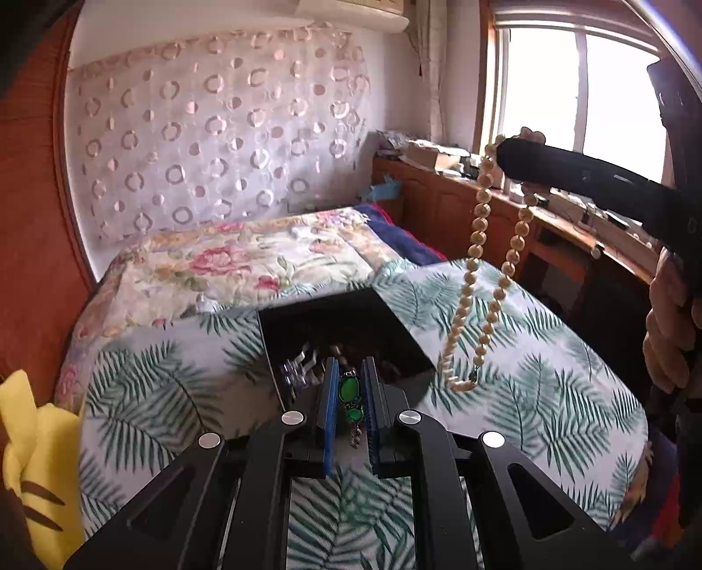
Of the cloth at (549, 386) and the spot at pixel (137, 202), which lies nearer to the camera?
The cloth at (549, 386)
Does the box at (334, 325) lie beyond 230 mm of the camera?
Yep
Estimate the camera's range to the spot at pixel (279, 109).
155 cm
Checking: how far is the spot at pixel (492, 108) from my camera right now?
144 cm
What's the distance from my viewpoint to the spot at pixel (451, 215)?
157 cm
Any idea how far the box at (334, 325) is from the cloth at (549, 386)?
28 cm
